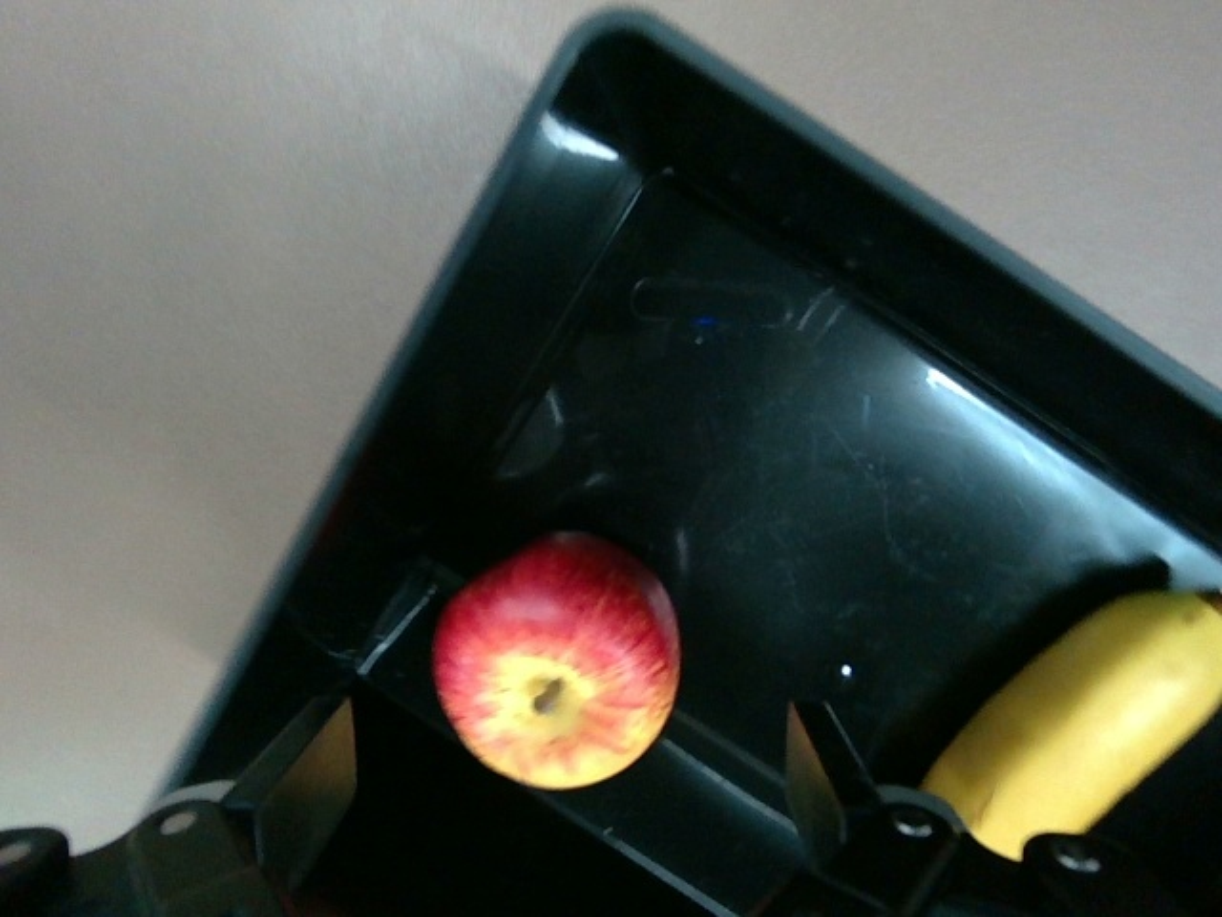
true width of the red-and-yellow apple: 0.073 meters
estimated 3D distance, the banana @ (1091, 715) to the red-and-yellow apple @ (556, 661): 0.158 meters
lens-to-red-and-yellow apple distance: 0.203 meters
